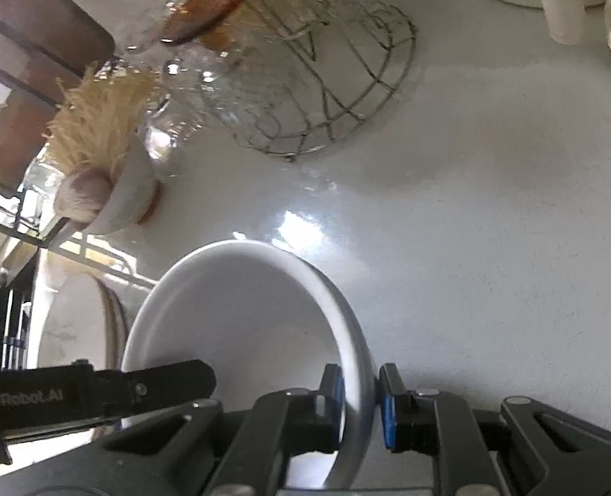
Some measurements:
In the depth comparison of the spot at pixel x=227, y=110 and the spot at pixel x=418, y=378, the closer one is the spot at pixel x=418, y=378.
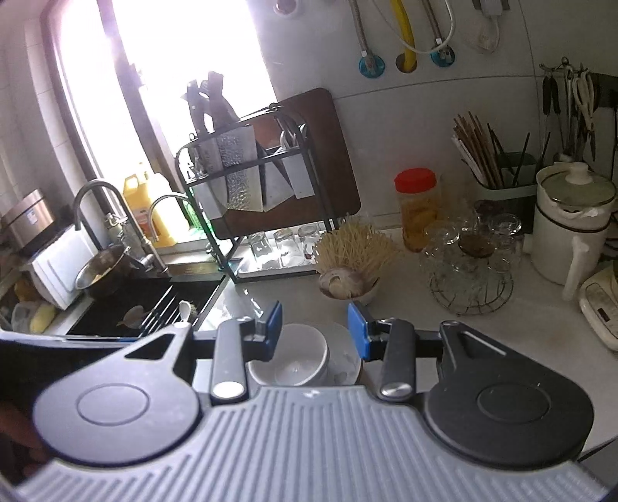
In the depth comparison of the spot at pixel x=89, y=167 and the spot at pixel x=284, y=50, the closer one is the spot at pixel x=284, y=50.
